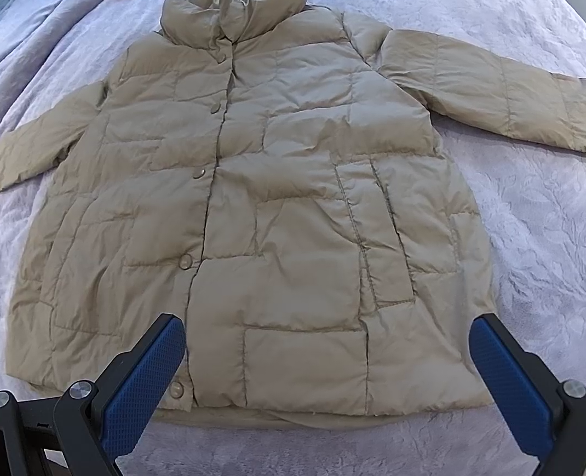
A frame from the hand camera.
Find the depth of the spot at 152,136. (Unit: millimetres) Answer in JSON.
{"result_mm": 383}

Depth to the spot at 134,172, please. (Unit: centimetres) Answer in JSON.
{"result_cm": 36.4}

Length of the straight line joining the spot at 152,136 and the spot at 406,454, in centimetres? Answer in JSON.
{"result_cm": 43.2}

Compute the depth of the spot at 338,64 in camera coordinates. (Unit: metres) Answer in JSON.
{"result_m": 0.367}

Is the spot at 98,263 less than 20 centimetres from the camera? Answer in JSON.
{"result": false}

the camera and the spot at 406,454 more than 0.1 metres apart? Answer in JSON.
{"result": true}

